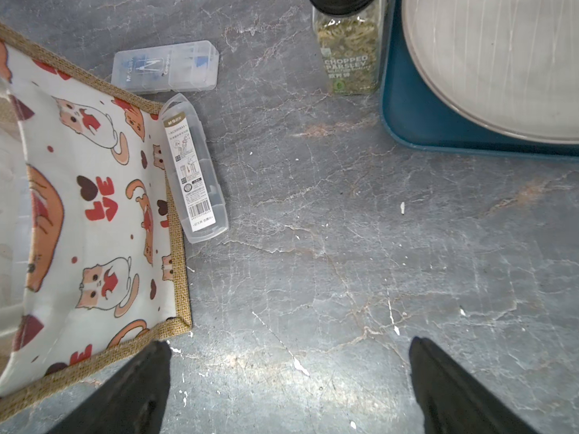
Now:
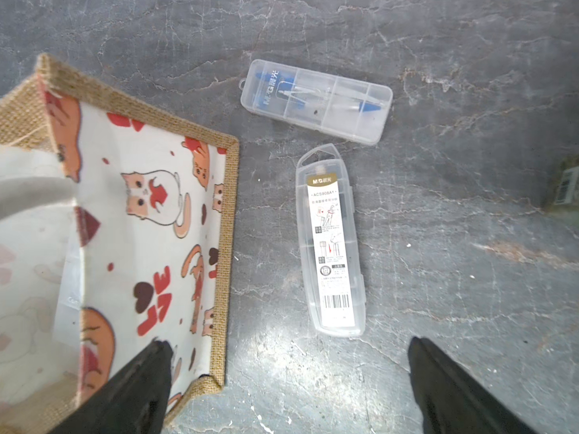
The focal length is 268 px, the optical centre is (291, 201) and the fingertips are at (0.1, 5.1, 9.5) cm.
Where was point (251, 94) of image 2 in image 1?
[117, 77]
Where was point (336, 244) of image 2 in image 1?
[192, 165]
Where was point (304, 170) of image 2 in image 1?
[164, 120]
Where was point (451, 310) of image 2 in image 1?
[288, 190]
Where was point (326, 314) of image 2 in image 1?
[193, 222]
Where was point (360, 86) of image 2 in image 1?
[190, 48]
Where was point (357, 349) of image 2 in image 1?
[230, 250]
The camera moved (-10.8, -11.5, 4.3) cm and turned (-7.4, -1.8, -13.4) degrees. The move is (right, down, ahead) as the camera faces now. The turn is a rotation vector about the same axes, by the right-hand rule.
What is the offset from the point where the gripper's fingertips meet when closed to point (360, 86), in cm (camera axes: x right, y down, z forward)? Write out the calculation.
Match in image 1: (190, 48)
Lens distortion: small
Without the rotation = (190, 48) rotated by (7.4, 1.8, 13.4) degrees = (236, -21)
Disparity in x = 236 - 360 = -124 px
Pixels from centre = 236 - 291 = -55 px
Depth = (focal length · move right - pixels from centre · move ahead) / disparity = (268 · (-10.8) - (-55) · 4.3) / (-124) = (-2894.4 - (-236.5)) / (-124) = -2657.9 / (-124) = 21.4 cm
Right of the camera ≈ 5.5 cm
Down from the camera ≈ -8.5 cm
Offset = (right, down, depth) - fingertips = (5.5, -8.5, 21.4) - (0.1, 5.1, 9.5) = (5.4, -13.6, 11.9) cm
Is that point where the fingertips would close? no
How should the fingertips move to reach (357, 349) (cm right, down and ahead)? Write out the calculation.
Match in image 1: (230, 250)
Lens distortion: small
Without the rotation = (230, 250) rotated by (7.4, 1.8, 13.4) degrees = (234, 201)
Disparity in y = 201 - 349 = -148 px
Pixels from centre = 201 - 201 = 0 px
Depth = (focal length · move down - pixels from centre · move ahead) / disparity = (268 · (-11.5) - 0 · 4.3) / (-148) = (-3082 - 0) / (-148) = -3082 / (-148) = 20.8 cm
Right of the camera ≈ 5.2 cm
Down from the camera ≈ 10.8 cm
Offset = (right, down, depth) - fingertips = (5.2, 10.8, 20.8) - (0.1, 5.1, 9.5) = (5.1, 5.7, 11.3) cm
Is that point where the fingertips would close? no
